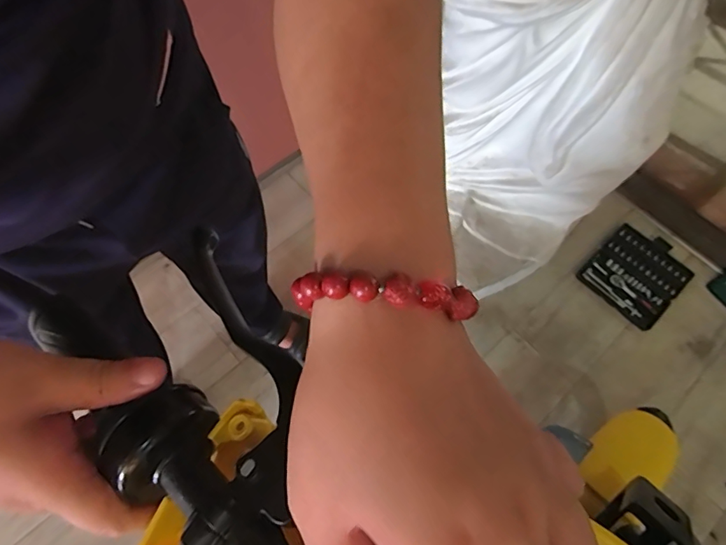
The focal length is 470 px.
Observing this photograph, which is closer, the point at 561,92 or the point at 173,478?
the point at 173,478

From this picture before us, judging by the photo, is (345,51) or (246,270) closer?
(345,51)

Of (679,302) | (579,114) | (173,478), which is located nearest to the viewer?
(173,478)

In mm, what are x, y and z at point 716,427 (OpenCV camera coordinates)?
(838, 367, 1120)

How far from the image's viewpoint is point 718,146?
1.33 meters

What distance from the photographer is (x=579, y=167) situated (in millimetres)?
865

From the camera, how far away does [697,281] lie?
126.9 cm

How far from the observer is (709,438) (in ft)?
3.68

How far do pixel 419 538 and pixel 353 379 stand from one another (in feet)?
0.16

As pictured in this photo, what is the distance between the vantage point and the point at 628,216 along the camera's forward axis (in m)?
1.35

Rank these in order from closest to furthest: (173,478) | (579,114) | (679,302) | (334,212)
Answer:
(334,212), (173,478), (579,114), (679,302)

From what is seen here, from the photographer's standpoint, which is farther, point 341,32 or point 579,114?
point 579,114

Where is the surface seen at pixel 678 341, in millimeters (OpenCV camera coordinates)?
(802, 176, 1202)

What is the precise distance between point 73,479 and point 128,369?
1.97 inches

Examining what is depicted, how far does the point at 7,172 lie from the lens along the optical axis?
0.28m

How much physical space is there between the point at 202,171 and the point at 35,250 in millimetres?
199

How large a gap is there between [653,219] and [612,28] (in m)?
0.86

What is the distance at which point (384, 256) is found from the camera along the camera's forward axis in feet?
0.54

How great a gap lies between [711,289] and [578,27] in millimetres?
923

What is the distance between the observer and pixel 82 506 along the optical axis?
0.21 metres

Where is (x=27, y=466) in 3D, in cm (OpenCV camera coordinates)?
(-14.0, 8.1, 19.7)

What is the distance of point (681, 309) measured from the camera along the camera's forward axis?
4.065 ft

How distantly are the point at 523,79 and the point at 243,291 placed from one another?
658 millimetres
